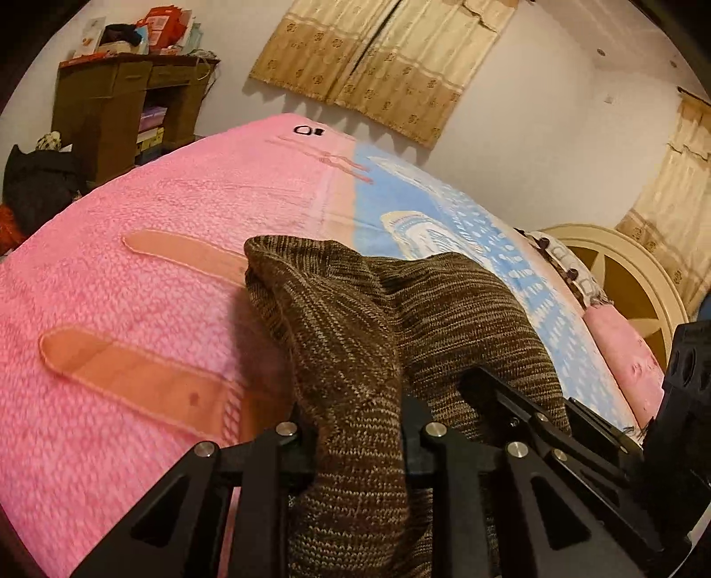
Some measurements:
camera-nearest of the point at x=582, y=250 and the point at x=551, y=196: The point at x=582, y=250
viewer distance to the point at x=419, y=150: 179 cm
the point at x=588, y=319 depth value: 73 cm
